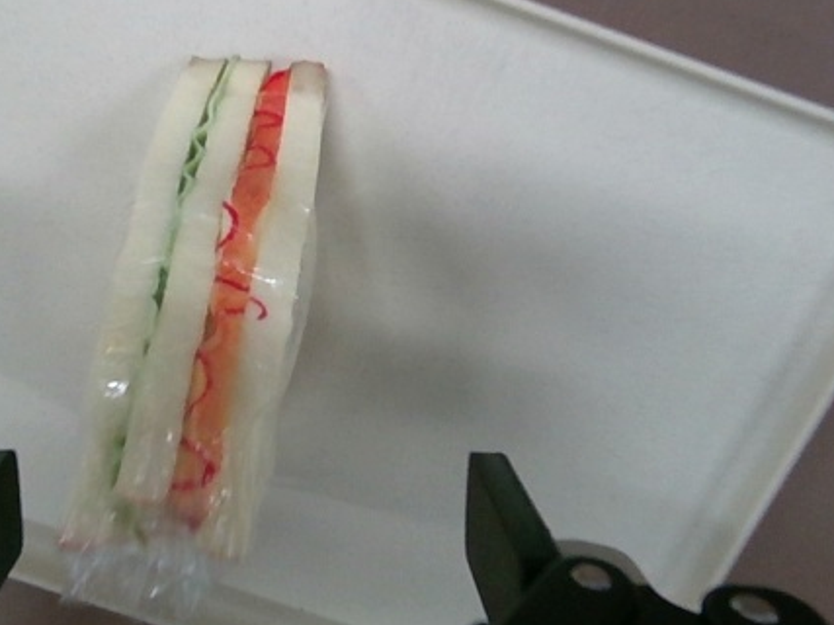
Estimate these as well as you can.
Prompt: To point the jaws dead-on at the tray @ (553,250), how much should they move horizontally and vertically in the gripper's own frame?
Response: 0.097 meters right / 0.025 meters up

Prompt: how far to the sandwich @ (208,309) from the fingertips
Response: Around 0.048 meters

Prompt: Is the tray @ (553,250) still farther away than 0.08 meters along the line the tool tip is pointing?
Response: Yes

